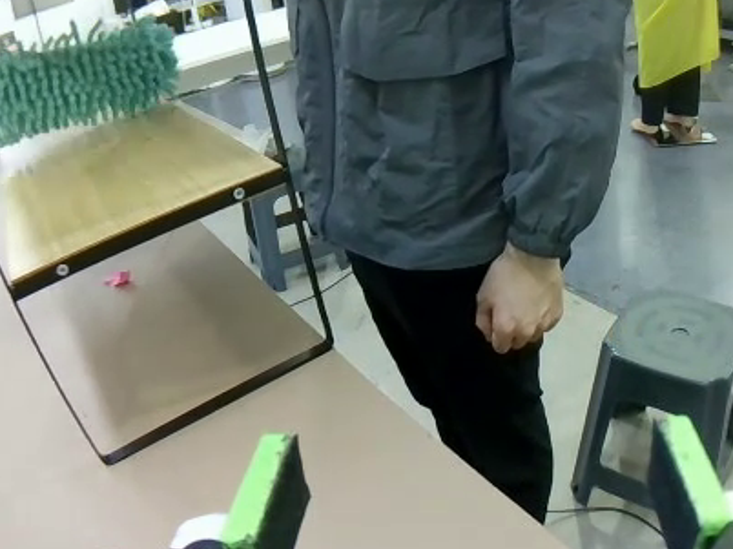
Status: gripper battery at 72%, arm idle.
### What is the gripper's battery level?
The gripper's battery level is 72%.

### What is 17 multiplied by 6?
102

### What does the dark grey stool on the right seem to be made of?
Molded plastic

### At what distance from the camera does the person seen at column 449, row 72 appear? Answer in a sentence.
I'd say 22.2 inches.

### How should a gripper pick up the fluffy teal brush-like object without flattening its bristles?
Close on it gently and lift slowly, using only light pressure.

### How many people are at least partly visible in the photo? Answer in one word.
Two

